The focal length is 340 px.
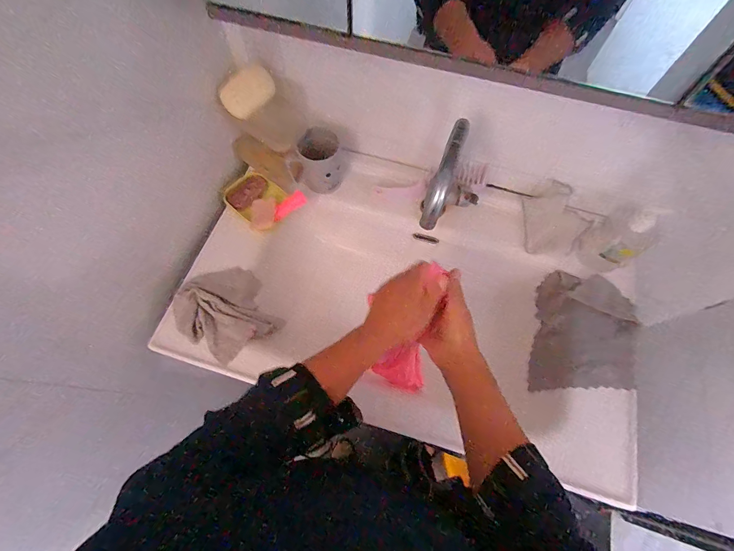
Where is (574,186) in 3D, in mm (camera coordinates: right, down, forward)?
(386, -165, 628)

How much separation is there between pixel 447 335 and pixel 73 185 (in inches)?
18.14

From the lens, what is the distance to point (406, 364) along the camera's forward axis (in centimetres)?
55.7

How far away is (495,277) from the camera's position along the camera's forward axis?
2.446 ft

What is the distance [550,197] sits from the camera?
65.0 cm

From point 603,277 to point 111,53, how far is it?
779 millimetres

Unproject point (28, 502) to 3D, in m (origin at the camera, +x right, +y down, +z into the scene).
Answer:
(-0.456, 0.306, 0.457)

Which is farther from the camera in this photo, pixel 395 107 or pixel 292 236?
pixel 292 236

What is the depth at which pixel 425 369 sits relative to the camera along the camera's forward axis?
61.3 cm

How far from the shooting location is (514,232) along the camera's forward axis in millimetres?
701

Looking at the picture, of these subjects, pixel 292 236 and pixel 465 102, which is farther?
pixel 292 236

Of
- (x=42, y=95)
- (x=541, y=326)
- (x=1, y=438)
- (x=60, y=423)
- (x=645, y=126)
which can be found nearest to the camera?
(x=42, y=95)

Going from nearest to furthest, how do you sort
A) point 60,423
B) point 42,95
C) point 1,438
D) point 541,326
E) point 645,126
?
point 42,95 < point 1,438 < point 60,423 < point 645,126 < point 541,326

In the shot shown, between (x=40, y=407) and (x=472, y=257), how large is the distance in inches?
29.95

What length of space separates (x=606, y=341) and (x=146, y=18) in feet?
2.59

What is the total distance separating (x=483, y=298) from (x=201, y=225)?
0.60 meters

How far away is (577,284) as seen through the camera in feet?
2.04

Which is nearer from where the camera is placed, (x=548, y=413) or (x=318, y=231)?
(x=548, y=413)

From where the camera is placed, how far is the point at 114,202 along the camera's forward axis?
1.465 feet

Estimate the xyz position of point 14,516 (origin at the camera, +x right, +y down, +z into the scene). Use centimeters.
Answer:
(-46.0, 31.4, 44.1)

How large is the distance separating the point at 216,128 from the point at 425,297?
18.32 inches

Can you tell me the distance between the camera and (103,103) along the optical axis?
1.169ft

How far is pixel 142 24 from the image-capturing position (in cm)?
35.6
